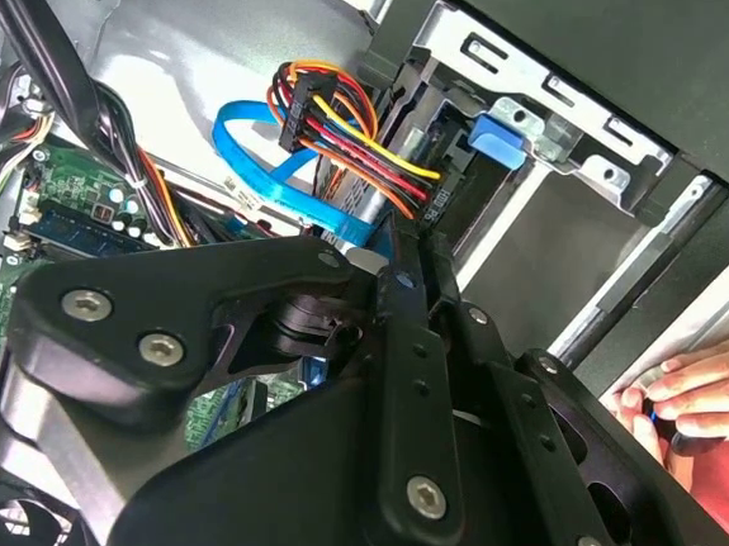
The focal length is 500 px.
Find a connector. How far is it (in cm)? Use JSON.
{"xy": [312, 84], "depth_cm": 14.4}
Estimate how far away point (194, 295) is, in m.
0.084
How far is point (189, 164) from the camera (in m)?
0.301
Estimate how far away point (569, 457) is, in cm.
8.4
